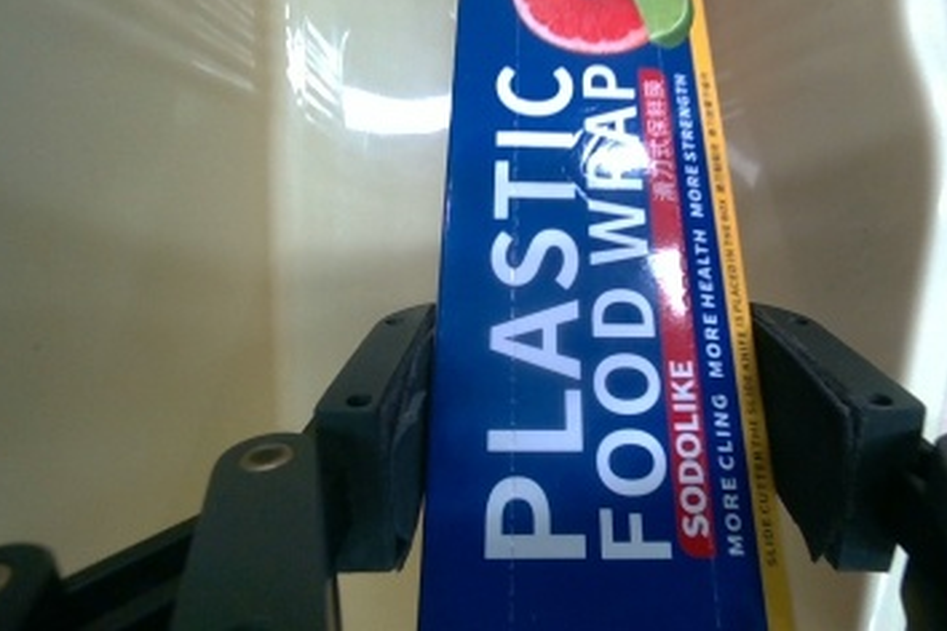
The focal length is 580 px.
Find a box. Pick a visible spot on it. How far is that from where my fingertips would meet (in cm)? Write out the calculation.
Where the fingertips would meet: pixel (582, 349), depth ≈ 11.4 cm
Box: pixel (600, 501), depth ≈ 8.4 cm
Ahead = object depth - fingertip depth = 8.4 - 11.4 = -3.0 cm
Right of the fingertips ≈ 0.0 cm
Down from the fingertips ≈ 2.0 cm
Total distance = √(ahead² + right² + down²) = √((-3.0)² + 0.0² + 2.0²) = 3.6 cm
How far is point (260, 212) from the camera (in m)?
0.205
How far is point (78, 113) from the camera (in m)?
0.108
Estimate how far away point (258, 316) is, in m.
0.208
